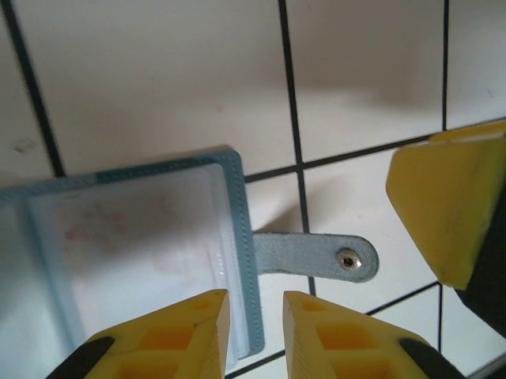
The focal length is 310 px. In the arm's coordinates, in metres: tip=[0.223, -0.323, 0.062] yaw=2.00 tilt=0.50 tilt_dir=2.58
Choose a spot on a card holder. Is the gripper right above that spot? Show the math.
Card holder: pixel (135, 238)
Where the gripper would land: (212, 252)
Offset right in the picture ≈ -0.031 m
Offset up in the picture ≈ 0.011 m
Picture right, in the arm's axes = (cos(yaw), sin(yaw)) = (cos(2.00), sin(2.00)) = (-0.416, 0.909)
Picture up, in the arm's axes = (-sin(yaw), cos(yaw)) = (-0.909, -0.416)
Move = offset right * picture right + offset up * picture up = -0.031 * (-0.416, 0.909) + 0.011 * (-0.909, -0.416) = (0.003, -0.033) m
Target = tip + move = (0.223, -0.323) + (0.003, -0.033) = (0.226, -0.356) m
Length of the move = sqrt(0.003^2 + (-0.033)^2) = 0.033 m
Lined up (within 0.02 m)? 0.033 >= 0.02, so no
